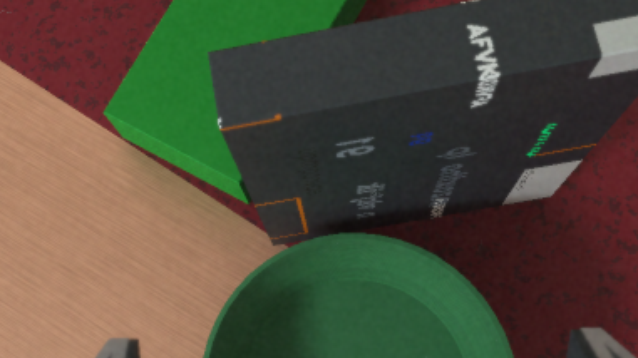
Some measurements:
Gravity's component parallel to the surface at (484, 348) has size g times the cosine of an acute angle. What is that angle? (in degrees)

21

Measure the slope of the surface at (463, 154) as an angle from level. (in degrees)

90

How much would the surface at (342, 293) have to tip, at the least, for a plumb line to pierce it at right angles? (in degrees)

0

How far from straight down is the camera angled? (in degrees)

15

